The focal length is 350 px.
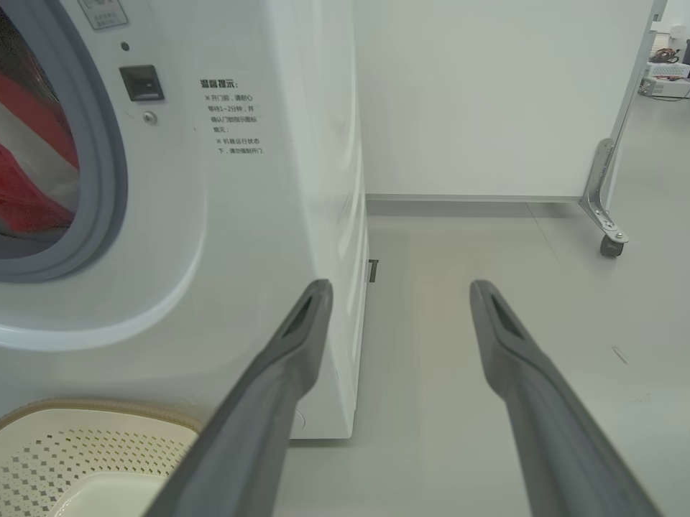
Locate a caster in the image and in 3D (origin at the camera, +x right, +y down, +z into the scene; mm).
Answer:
(609, 248), at (636, -29, 777)

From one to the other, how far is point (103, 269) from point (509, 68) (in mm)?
853

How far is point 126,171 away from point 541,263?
0.826 metres

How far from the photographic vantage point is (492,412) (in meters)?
0.509

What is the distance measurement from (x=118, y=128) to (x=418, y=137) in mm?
733

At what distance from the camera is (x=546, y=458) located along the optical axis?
0.058m

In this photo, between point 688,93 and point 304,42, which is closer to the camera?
point 304,42

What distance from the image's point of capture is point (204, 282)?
0.324m

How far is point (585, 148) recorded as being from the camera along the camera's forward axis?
846 millimetres

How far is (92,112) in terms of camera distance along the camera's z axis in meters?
0.265

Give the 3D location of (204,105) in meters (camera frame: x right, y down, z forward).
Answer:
(-0.088, -0.096, 0.239)

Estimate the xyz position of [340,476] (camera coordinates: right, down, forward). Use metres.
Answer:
(-0.008, 0.300, 0.463)

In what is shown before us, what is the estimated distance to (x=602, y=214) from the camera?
2.796 feet

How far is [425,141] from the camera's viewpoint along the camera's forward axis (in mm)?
889

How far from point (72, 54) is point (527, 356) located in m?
0.314

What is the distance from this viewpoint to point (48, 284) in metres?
0.369

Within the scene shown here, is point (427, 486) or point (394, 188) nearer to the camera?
point (427, 486)

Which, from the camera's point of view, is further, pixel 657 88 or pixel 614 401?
pixel 657 88
